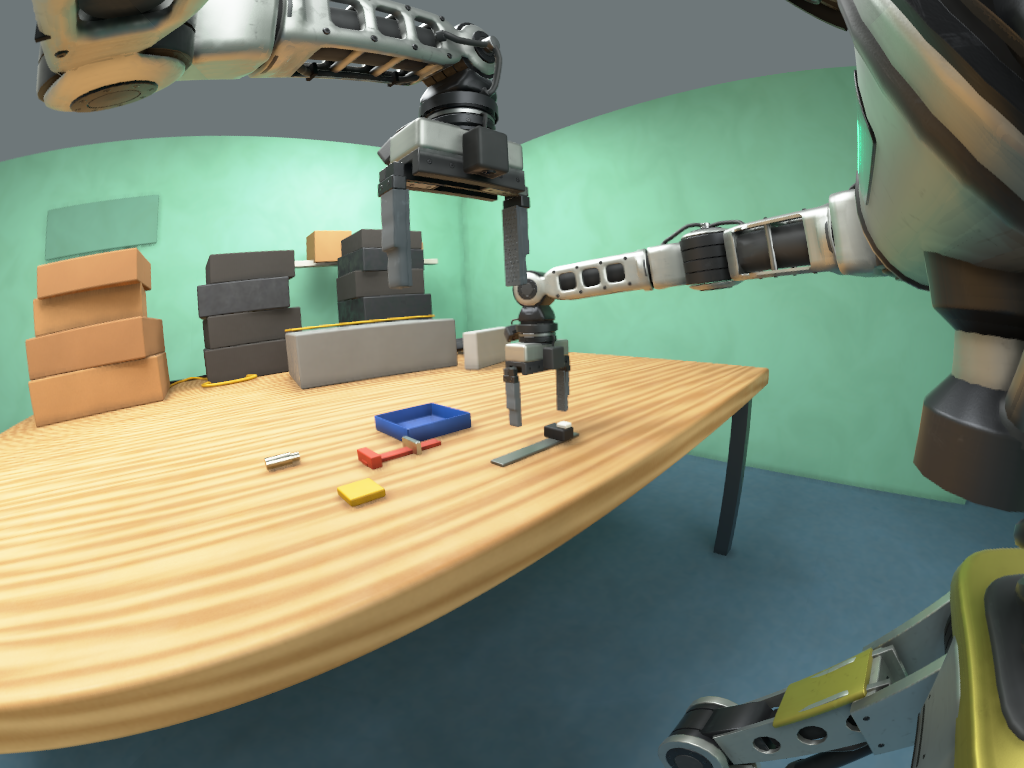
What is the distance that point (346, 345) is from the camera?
134.3cm

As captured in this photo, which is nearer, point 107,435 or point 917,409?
point 107,435

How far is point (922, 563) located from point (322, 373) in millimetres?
2453

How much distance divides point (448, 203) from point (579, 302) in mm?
1675

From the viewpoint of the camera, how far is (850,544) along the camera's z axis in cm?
122.3

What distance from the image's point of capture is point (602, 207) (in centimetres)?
260.5

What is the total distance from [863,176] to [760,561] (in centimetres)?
160.2

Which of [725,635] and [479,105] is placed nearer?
[479,105]

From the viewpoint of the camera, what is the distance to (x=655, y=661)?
3.042 feet

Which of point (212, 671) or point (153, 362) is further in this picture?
point (153, 362)

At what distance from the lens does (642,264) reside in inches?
21.69

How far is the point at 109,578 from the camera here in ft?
0.797

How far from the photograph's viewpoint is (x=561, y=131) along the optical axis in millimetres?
2698

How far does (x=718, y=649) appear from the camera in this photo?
3.014 feet

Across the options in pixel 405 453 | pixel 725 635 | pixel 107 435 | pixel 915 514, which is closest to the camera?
pixel 405 453

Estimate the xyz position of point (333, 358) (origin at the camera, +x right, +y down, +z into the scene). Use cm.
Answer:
(-61.5, -8.8, 132.1)

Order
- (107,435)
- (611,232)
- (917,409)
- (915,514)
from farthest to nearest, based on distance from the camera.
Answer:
(611,232) → (917,409) → (915,514) → (107,435)

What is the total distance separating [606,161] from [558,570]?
252.7 cm

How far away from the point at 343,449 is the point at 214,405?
78.2 centimetres

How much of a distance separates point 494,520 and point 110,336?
1626mm

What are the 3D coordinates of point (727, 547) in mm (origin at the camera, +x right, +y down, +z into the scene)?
(841, 638, 1361)

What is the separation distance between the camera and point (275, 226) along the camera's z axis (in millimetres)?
2517

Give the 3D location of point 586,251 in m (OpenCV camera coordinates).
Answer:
(0.529, -0.940, 2.775)
